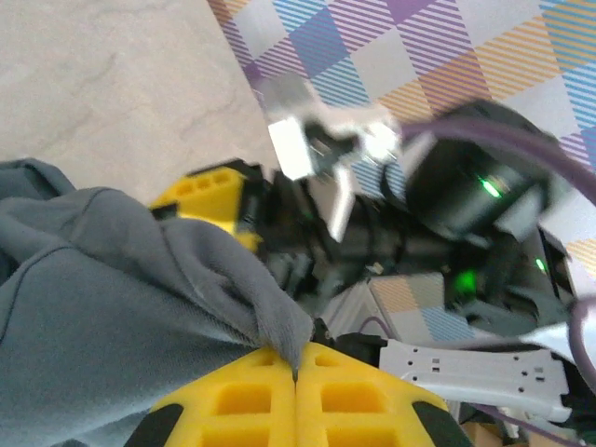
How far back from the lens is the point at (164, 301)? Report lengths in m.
Around 0.109 m.
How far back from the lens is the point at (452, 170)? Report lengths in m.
Around 0.189 m.
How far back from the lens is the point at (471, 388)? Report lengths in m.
Around 0.400 m.
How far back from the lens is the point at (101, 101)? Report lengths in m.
Around 0.424 m.
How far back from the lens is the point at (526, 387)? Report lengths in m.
Around 0.384 m.
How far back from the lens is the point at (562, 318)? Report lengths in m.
Around 0.240 m.
